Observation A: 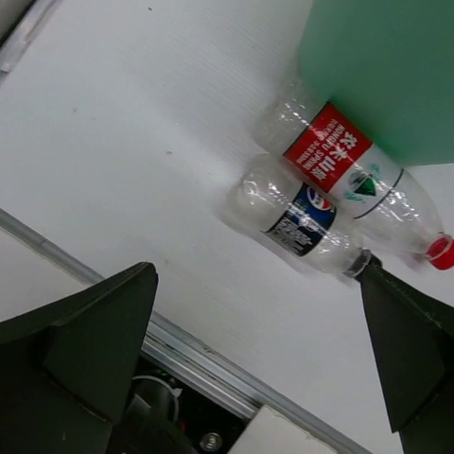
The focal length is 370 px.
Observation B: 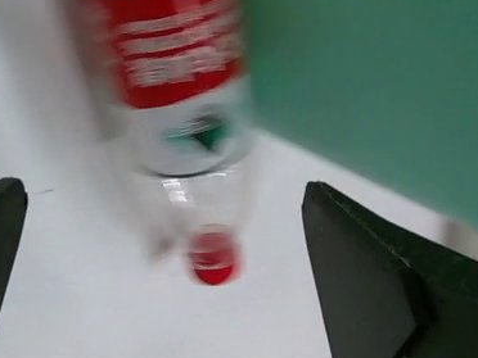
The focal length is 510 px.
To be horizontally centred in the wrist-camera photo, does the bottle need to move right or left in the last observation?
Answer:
right
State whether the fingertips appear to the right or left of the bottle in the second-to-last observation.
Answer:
left
